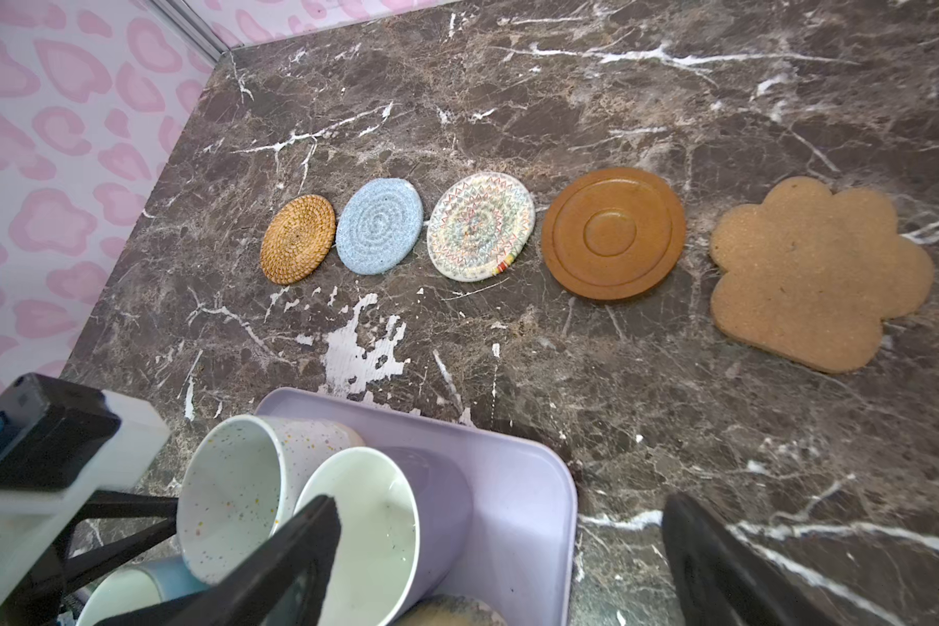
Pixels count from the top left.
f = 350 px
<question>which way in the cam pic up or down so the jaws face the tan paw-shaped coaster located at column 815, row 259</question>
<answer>up</answer>
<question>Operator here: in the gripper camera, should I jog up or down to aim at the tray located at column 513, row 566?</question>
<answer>down</answer>
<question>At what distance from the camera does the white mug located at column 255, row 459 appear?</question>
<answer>about 10.0 in</answer>
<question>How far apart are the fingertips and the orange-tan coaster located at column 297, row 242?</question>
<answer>about 15.8 in</answer>
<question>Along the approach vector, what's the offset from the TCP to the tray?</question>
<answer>about 3.1 in</answer>
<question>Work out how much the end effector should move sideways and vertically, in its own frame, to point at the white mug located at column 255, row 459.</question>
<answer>6.8 in left, 4.6 in down</answer>
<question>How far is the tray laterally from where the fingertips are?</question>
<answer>0.5 in right</answer>
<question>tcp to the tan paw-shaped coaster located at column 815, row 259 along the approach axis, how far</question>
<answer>about 6.2 in</answer>
